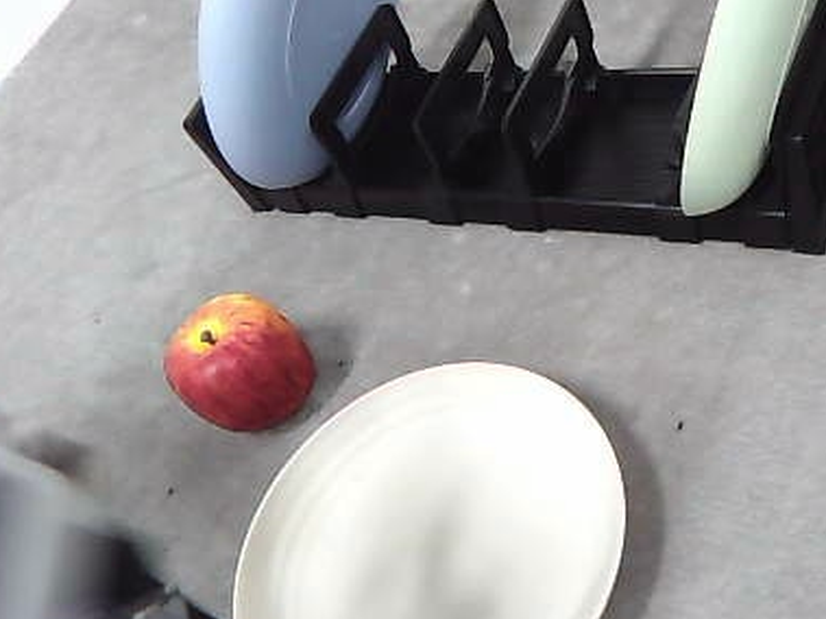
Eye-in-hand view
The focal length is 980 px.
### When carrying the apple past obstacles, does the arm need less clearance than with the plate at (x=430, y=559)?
Yes

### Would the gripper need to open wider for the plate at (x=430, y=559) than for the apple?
Yes

